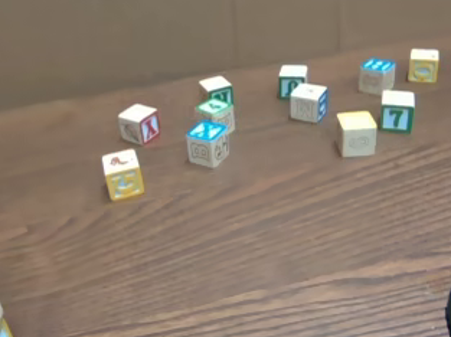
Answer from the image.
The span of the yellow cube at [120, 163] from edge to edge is 3.1 centimeters.
